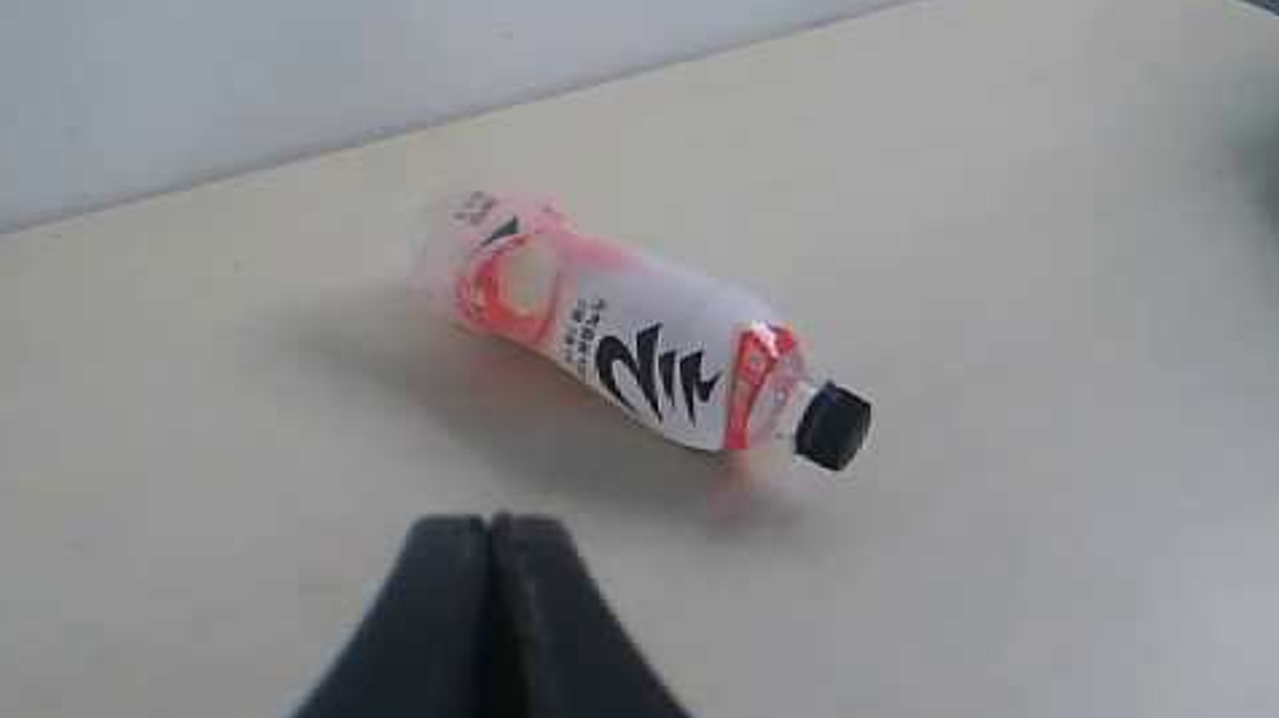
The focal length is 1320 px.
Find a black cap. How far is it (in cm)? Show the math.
Location: (834, 420)
Edge pixels: (817, 460), (850, 393)
Size in pixels = √((850 - 817)² + (460 - 393)²) = 75 px
Physical size ≈ 2.8 cm
Depth = focal length · physical size / size in pixels = 1320 · 2.8 / 75 = 49.3 cm
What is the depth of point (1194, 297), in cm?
63.7
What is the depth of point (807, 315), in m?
0.61
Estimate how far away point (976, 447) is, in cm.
54.5
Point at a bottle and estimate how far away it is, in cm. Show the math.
Location: (673, 345)
Edge pixels: (425, 225), (860, 442)
Size in pixels = √((860 - 425)² + (442 - 225)²) = 486 px
Physical size ≈ 20.1 cm
Depth = focal length · physical size / size in pixels = 1320 · 20.1 / 486 = 54.6 cm
